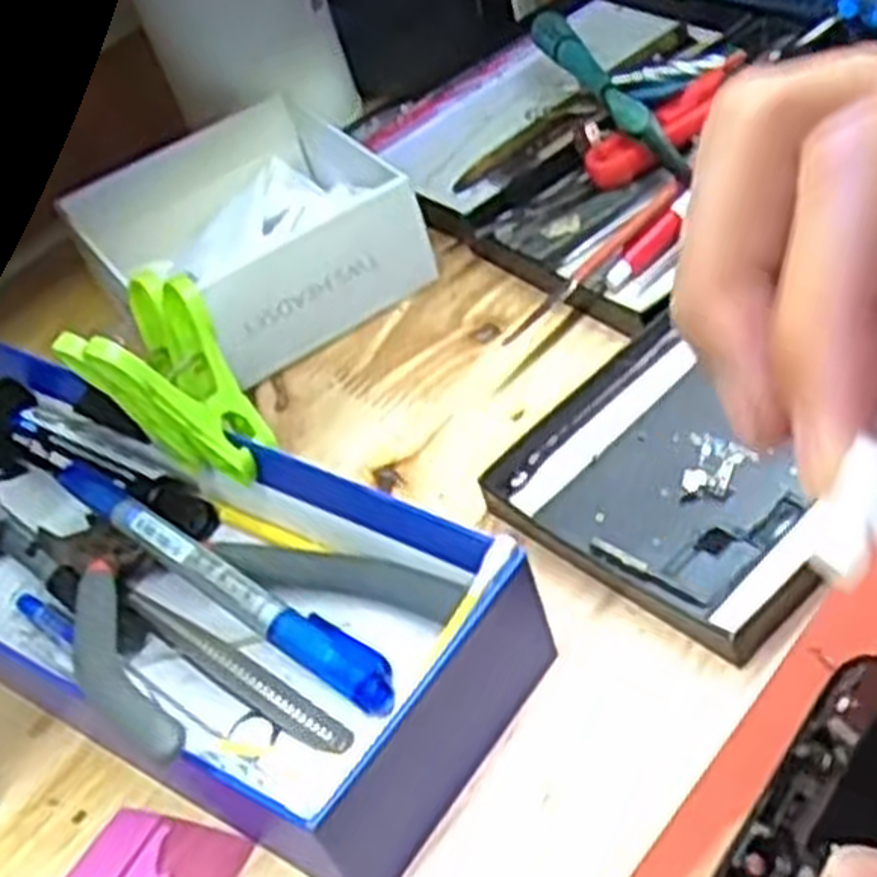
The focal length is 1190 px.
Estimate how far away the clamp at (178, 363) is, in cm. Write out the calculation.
Opposite edges: (70, 332), (246, 484)
True size across the view ≈ 6.5 cm
Size in the image = √((246 − 70)² + (484 − 332)²) = 233 px
Distance = focal length × true size ÷ size in the image = 1190 × 6.5 ÷ 233 = 33.2 cm
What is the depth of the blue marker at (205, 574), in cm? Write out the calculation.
Opposite edges: (66, 463), (394, 699)
True size across the view ≈ 11.3 cm
Size in the image = √((394 − 66)² + (699 − 463)²) = 404 px
Distance = focal length × true size ÷ size in the image = 1190 × 11.3 ÷ 404 = 33.3 cm
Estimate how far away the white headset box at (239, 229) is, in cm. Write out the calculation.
Opposite edges: (119, 306), (388, 164)
True size across the view ≈ 11.4 cm
Size in the image = √((388 − 119)² + (306 − 164)²) = 304 px
Distance = focal length × true size ÷ size in the image = 1190 × 11.4 ÷ 304 = 44.6 cm
